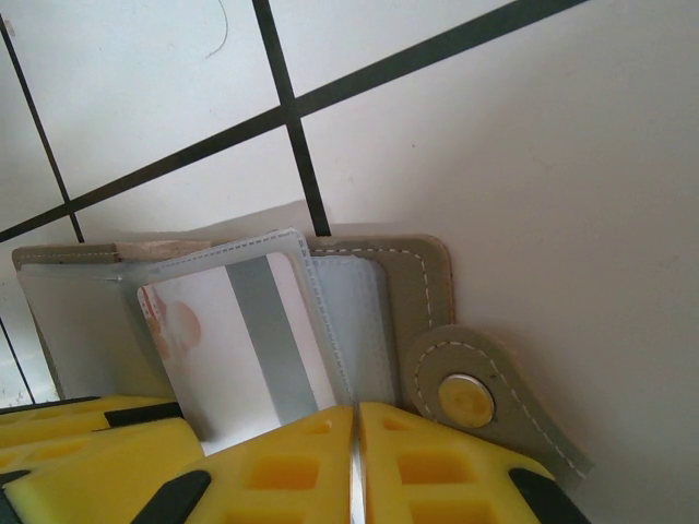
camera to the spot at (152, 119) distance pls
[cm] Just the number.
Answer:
11.0
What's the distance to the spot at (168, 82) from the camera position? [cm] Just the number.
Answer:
10.3
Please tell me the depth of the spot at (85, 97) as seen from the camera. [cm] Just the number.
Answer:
12.2
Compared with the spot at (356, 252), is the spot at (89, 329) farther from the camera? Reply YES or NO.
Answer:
YES
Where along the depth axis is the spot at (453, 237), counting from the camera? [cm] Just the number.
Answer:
7.7
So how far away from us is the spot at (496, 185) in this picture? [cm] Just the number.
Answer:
7.1
